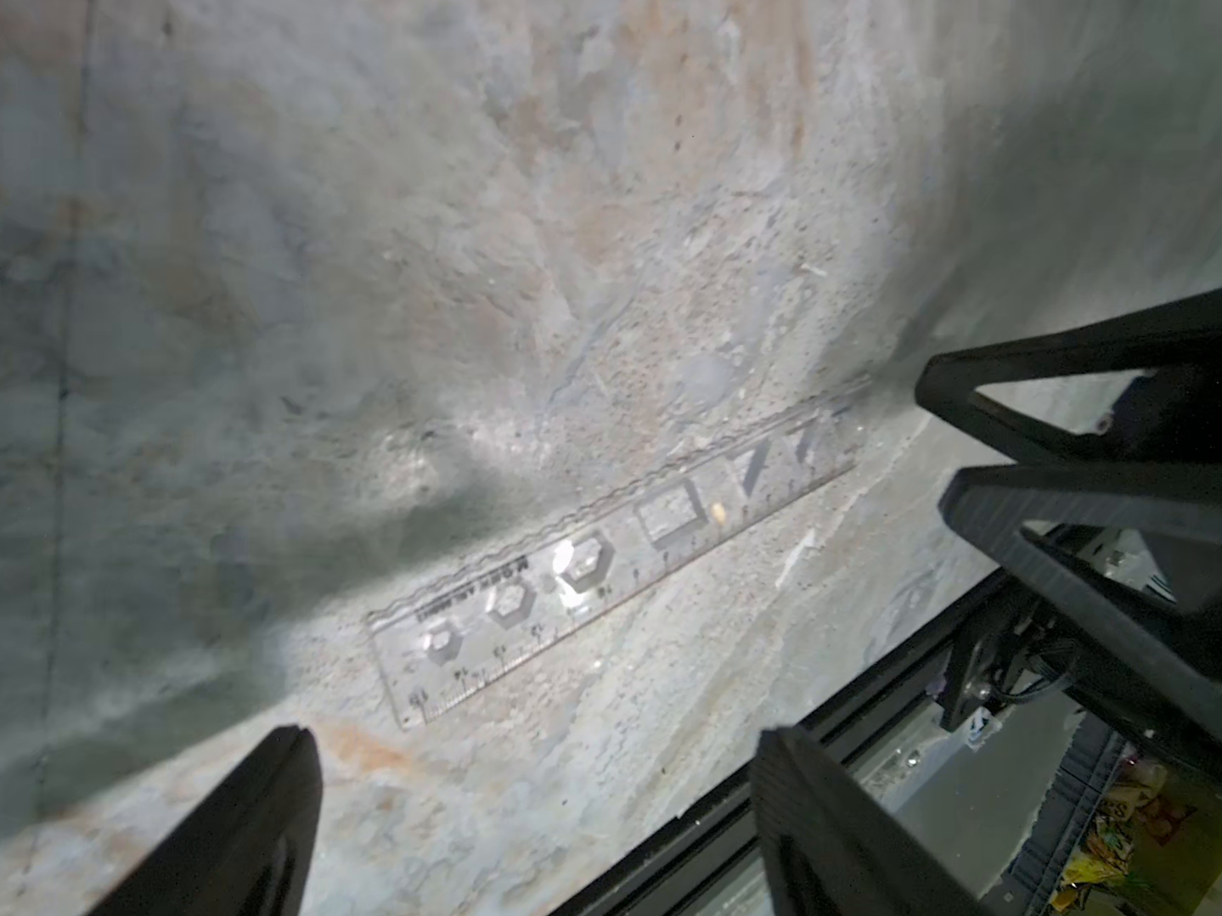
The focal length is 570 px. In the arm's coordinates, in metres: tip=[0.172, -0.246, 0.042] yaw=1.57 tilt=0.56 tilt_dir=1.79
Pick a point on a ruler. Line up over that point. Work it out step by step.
Ruler: at (481, 620)
Going straight down, the gripper lands at: (451, 632)
Error right in the picture ≈ 0.007 m
Error up in the picture ≈ 0.000 m
Picture right, in the arm's axes = (cos(yaw), sin(yaw)) = (cos(1.57), sin(1.57)) = (0.001, 1.000)
Picture up, in the arm's axes = (-sin(yaw), cos(yaw)) = (-1.000, 0.001)
Move = error right · picture right + error up · picture up = 0.007 · (0.001, 1.000) + 0.000 · (-1.000, 0.001) = (0.000, 0.007) m
New position = tip + move = (0.172, -0.246) + (0.000, 0.007) = (0.172, -0.239) m
Distance to move = √(0.000² + 0.007²) = 0.007 m
Lined up before moving (within 0.02 m)? 0.007 < 0.02, so yes
